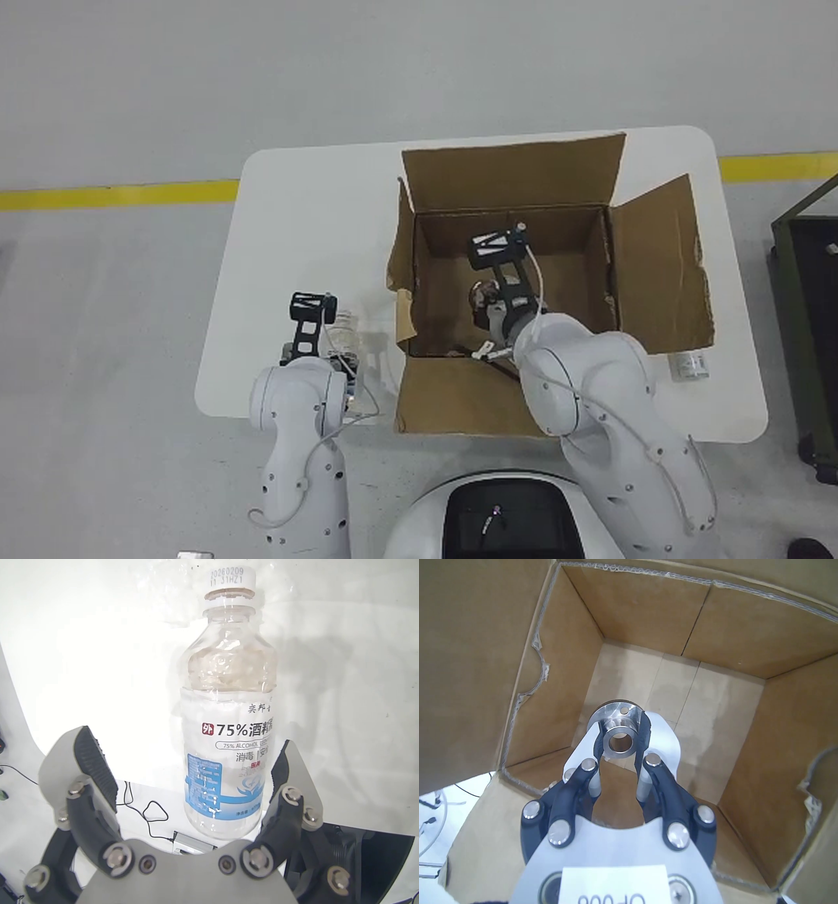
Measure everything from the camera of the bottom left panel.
the surface at [95, 810] vs the surface at [358, 814] nearer camera: the surface at [95, 810]
sensor-to-surface at [298, 719] distance: 0.159 m
the surface at [364, 798] depth: 0.172 m
sensor-to-surface at [317, 691] distance: 0.148 m
depth order the surface at [29, 578] vs the surface at [227, 859] - farther: the surface at [29, 578]
the surface at [364, 798] to the surface at [298, 719] dist: 0.097 m
